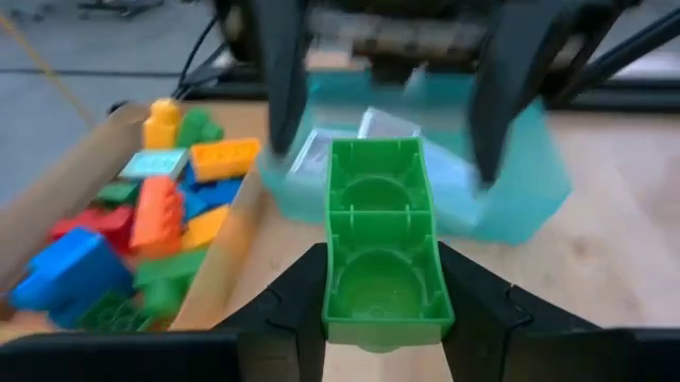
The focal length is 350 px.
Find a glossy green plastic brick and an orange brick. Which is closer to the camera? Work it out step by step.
Glossy green plastic brick: at (388, 311), depth ~ 9.3 cm
Orange brick: at (223, 159), depth ~ 32.3 cm
Depths: 9.3 < 32.3
Closer: glossy green plastic brick
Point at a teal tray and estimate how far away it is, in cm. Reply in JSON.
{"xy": [502, 218], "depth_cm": 28.0}
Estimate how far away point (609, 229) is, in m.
0.298
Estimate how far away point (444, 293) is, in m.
0.084
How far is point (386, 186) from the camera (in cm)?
11.1
